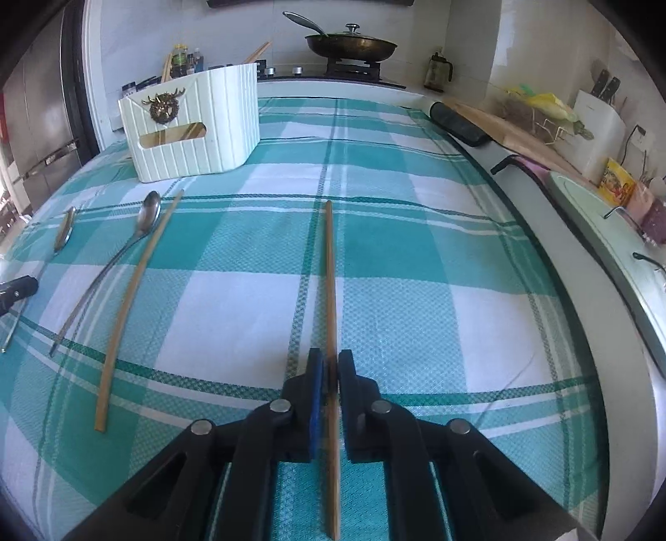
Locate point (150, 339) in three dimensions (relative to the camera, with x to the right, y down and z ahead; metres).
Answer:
(-0.108, 0.031, 0.126)

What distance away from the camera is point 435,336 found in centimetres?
14.1

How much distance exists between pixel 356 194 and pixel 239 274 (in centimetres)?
13.4

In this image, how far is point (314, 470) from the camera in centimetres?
9.4

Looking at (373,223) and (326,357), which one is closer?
(326,357)

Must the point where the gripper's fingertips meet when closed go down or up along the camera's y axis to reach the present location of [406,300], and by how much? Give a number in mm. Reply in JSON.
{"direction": "up", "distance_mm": 29}

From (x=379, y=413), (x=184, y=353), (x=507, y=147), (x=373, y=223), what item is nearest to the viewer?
(x=379, y=413)

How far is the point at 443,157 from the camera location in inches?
12.59

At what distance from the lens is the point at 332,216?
20.5 cm

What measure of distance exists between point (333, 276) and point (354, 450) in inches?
4.51

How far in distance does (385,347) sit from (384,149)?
0.954 feet

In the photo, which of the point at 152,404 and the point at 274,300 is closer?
the point at 152,404

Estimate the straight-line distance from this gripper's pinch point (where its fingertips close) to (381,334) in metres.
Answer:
0.03

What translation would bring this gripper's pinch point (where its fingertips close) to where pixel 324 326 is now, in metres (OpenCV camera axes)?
(-0.003, -0.015, 0.013)

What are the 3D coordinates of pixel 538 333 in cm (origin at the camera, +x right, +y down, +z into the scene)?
(15.4, 3.3, 13.9)

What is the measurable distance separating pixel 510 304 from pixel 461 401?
0.09m

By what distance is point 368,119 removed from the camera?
423 millimetres

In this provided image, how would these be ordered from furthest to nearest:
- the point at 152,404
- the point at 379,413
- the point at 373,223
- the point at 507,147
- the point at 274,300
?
the point at 507,147
the point at 373,223
the point at 274,300
the point at 152,404
the point at 379,413

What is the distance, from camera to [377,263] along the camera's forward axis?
0.17 metres

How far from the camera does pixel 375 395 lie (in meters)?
0.09

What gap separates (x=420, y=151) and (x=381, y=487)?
39.1 centimetres

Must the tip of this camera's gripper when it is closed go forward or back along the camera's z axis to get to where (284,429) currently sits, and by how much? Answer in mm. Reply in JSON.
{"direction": "back", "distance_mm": 59}

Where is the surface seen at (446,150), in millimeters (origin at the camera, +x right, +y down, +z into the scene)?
(189, -223, 339)

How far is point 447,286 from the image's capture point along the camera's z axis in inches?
6.44

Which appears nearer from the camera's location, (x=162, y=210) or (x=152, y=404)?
(x=152, y=404)

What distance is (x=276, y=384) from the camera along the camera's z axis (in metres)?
0.12

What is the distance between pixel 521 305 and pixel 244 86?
0.34 m
